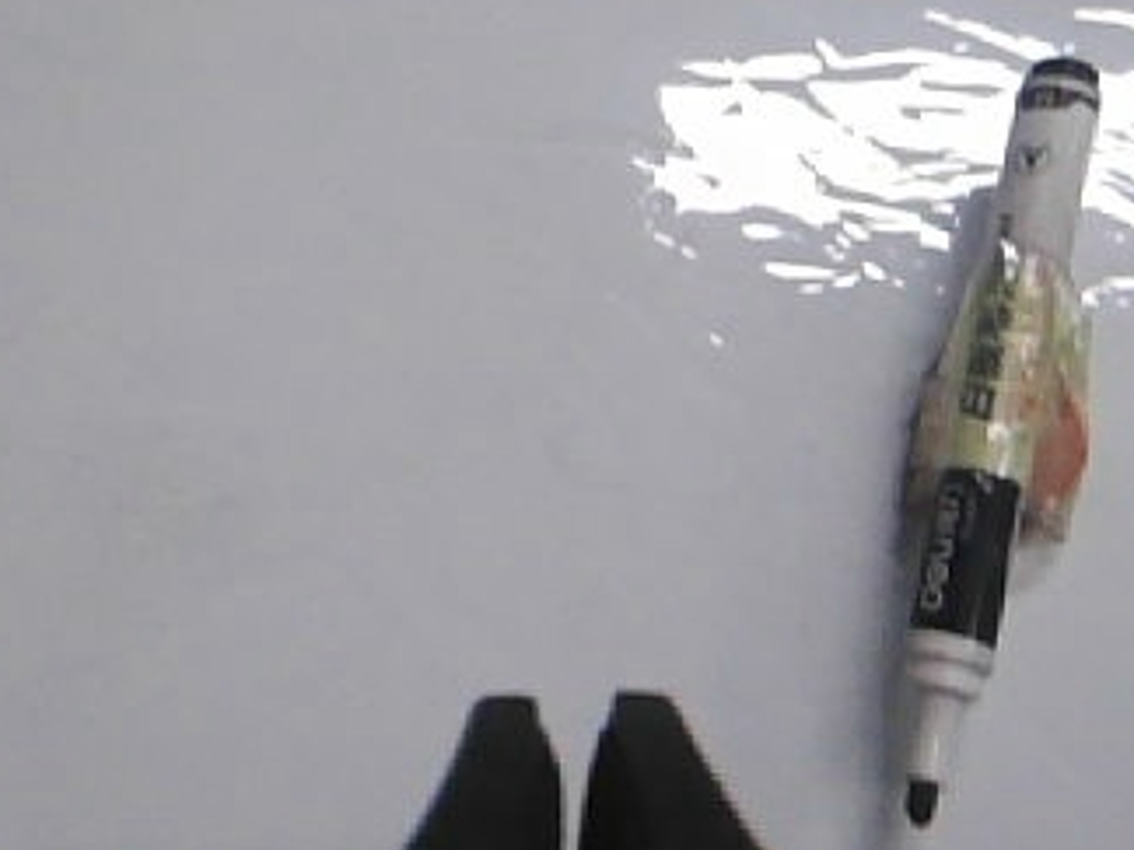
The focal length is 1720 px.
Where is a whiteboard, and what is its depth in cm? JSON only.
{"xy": [225, 138], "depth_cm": 33.2}
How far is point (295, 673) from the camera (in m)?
0.294
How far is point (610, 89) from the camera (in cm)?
34.0
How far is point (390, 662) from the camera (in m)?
0.295
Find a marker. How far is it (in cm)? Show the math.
Location: (995, 390)
Edges: (910, 710), (1083, 64)
Span in pixels = √((1083 - 910)² + (710 - 64)²) = 669 px
True span ≈ 11.9 cm
Distance from the camera = focal length × true span / span in pixels = 1720 × 11.9 / 669 = 30.6 cm
